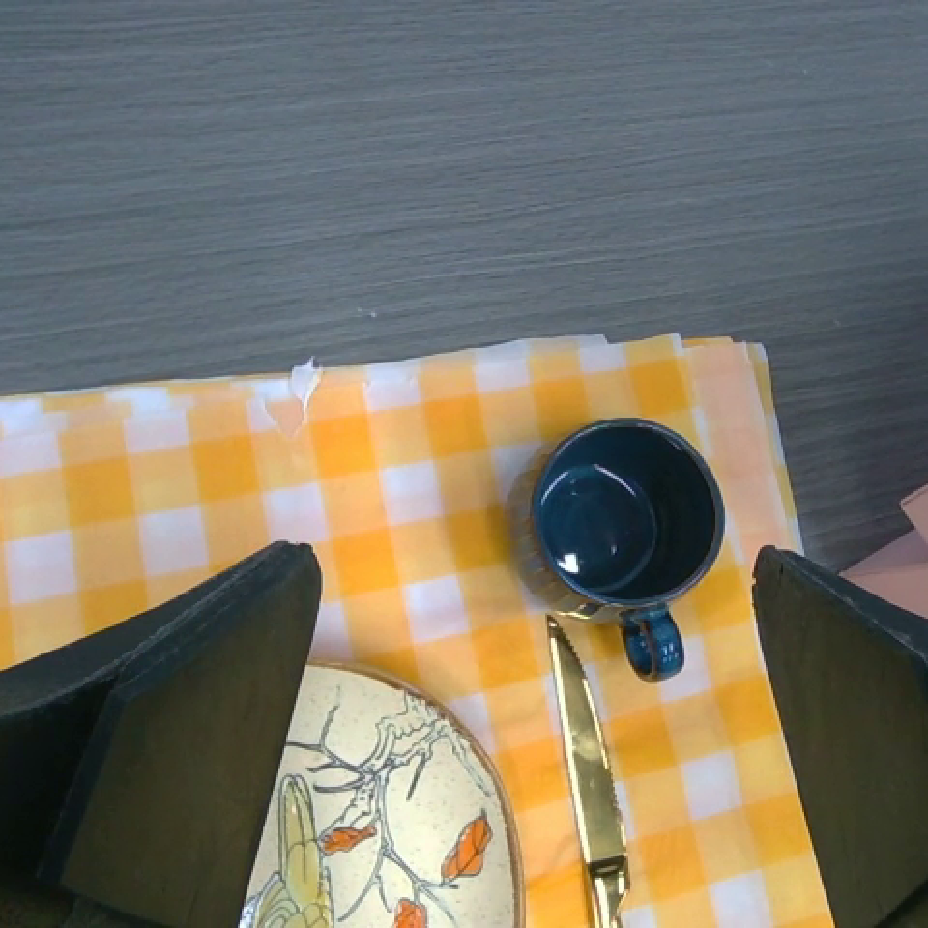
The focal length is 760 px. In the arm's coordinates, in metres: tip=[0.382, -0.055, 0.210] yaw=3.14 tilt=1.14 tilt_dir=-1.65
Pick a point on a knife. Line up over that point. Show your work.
Knife: pixel (598, 820)
Where the gripper would land: (463, 619)
Offset right in the image ≈ 0.059 m
Offset up in the image ≈ -0.084 m
Image right, in the arm's axes = (cos(yaw), sin(yaw)) = (cos(3.14), sin(3.14)) = (-1.000, 0.002)
Image up, in the arm's axes = (-sin(yaw), cos(yaw)) = (-0.002, -1.000)
Move = offset right × image right + offset up × image up = 0.059 × (-1.000, 0.002) + (-0.084) × (-0.002, -1.000) = (-0.059, 0.084) m
New position = tip + move = (0.382, -0.055) + (-0.059, 0.084) = (0.323, 0.029) m
Length of the move = √((-0.059)² + 0.084²) = 0.103 m
Already lined up (within 0.02 m)? 0.103 ≥ 0.02, so no
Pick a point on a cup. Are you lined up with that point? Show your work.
Cup: pixel (615, 507)
Where the gripper would land: (463, 619)
Offset right in the image ≈ 0.068 m
Offset up in the image ≈ 0.050 m
Image right, in the arm's axes = (cos(yaw), sin(yaw)) = (cos(3.14), sin(3.14)) = (-1.000, 0.002)
Image up, in the arm's axes = (-sin(yaw), cos(yaw)) = (-0.002, -1.000)
Move = offset right × image right + offset up × image up = 0.068 × (-1.000, 0.002) + 0.050 × (-0.002, -1.000) = (-0.068, -0.050) m
New position = tip + move = (0.382, -0.055) + (-0.068, -0.050) = (0.314, -0.105) m
Length of the move = √((-0.068)² + (-0.050)²) = 0.084 m
Lined up (within 0.02 m)? 0.084 ≥ 0.02, so no
